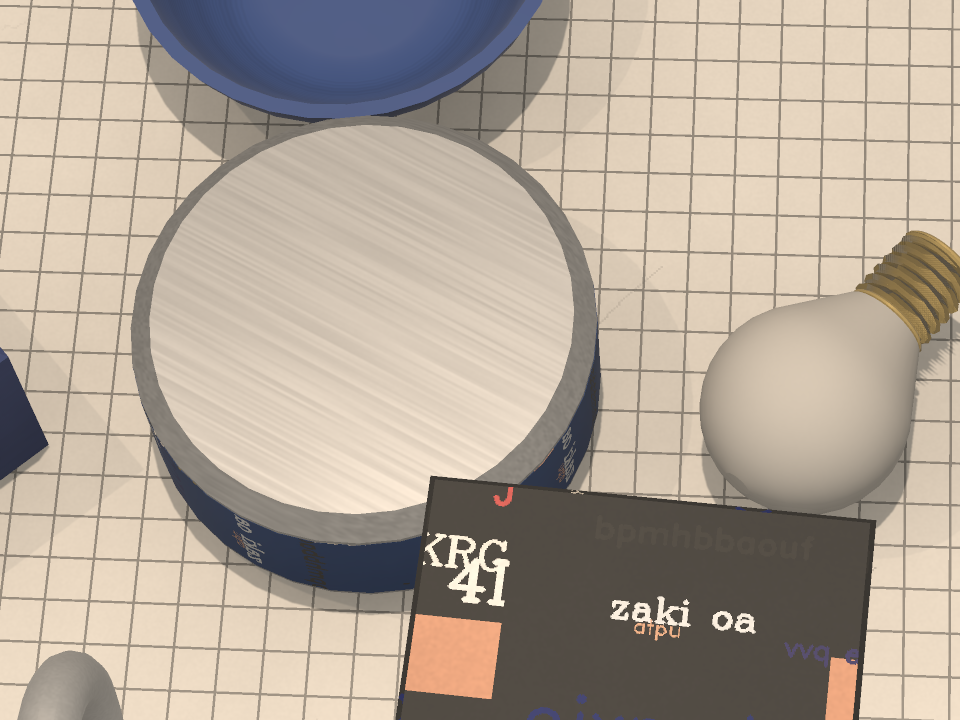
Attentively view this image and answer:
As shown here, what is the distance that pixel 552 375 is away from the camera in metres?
0.605

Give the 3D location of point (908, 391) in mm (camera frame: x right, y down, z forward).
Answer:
(77, 6, 610)

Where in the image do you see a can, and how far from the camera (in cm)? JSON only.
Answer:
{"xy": [362, 343], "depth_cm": 61.0}

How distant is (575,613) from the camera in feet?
1.472

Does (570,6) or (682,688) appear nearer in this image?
(682,688)

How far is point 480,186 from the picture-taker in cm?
62.1

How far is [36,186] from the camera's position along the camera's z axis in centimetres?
66.5

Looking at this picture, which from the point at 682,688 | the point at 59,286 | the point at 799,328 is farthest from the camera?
the point at 59,286

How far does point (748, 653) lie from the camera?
0.445 metres

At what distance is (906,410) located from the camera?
60.9 cm

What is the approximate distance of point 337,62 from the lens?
0.668 meters

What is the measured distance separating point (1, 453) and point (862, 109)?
17.9 centimetres

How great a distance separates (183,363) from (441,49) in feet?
0.312

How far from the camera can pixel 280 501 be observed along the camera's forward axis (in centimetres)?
59.8

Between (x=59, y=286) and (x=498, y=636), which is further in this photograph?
(x=59, y=286)

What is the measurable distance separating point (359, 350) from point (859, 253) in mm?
104

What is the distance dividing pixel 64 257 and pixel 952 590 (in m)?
0.182

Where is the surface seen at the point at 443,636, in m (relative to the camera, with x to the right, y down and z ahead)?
(-0.005, 0.037, 0.448)
